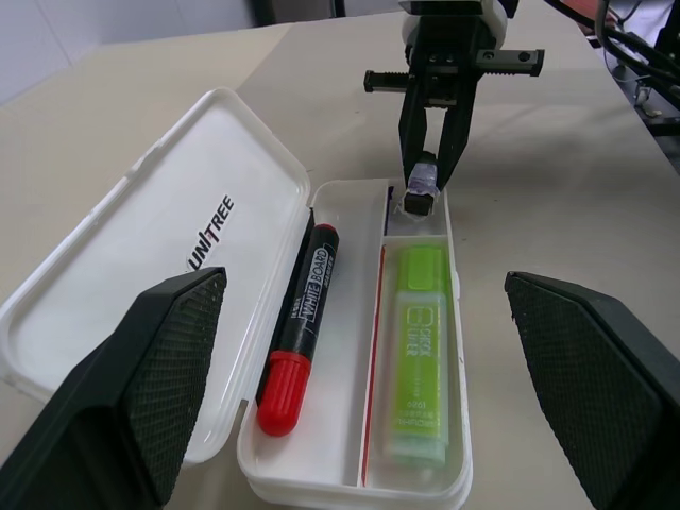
**Give me the range from the camera to the spot at pixel (242, 339). Use millimetres. Answer in JSON.**
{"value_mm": 190}

**Who is nearer to the camera, the spot at pixel (168, 493) or the spot at pixel (395, 404)? Answer in JSON.**
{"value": "spot at pixel (168, 493)"}

**What's farther from the viewpoint: the spot at pixel (604, 317) or the spot at pixel (142, 209)? Answer in JSON.**
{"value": "spot at pixel (142, 209)"}

**Can you measure the spot at pixel (242, 339) to the spot at pixel (395, 404) in millimetres? Answer in JSON.**
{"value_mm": 73}

**What is the Euclidean distance between the spot at pixel (385, 415) and the spot at pixel (142, 209) in millimetres? Answer in JSON.**
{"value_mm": 132}

**What's the distance from my viewpoint to the spot at pixel (385, 415) in millimetres? Answer in JSON.**
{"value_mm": 168}

